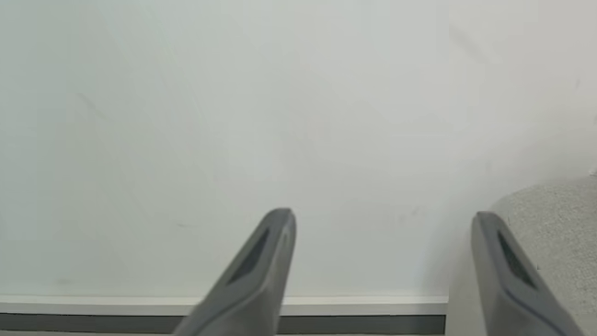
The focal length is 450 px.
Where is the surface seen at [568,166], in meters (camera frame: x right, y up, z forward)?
(0.323, 0.004, 0.493)

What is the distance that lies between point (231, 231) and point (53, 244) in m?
0.257

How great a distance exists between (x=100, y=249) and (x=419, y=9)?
0.532 metres

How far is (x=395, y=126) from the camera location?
0.514 metres

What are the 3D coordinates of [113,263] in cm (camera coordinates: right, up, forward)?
(-25.9, -13.7, 68.5)

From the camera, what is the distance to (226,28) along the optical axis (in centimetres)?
50.2

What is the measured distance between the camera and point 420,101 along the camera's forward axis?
49.6 centimetres

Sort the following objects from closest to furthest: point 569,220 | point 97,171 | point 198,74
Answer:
point 569,220, point 198,74, point 97,171

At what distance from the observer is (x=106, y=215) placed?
2.121 feet

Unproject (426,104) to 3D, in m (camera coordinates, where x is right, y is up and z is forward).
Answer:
(0.143, 0.073, 0.495)

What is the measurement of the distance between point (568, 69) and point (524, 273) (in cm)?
45.9

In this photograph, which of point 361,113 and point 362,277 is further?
point 362,277

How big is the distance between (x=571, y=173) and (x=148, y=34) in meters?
0.510

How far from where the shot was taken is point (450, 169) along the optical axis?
0.525 metres

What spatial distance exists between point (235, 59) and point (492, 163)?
1.048ft

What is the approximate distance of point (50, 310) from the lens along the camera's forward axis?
2.404ft

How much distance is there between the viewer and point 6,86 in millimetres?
583

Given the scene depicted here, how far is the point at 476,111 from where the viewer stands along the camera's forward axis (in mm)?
488

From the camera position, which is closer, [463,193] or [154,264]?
[463,193]

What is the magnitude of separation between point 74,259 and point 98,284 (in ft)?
0.169

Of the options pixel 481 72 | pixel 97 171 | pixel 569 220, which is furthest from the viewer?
pixel 97 171

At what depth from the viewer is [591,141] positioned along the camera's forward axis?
1.557 feet

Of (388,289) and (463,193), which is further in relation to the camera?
(388,289)
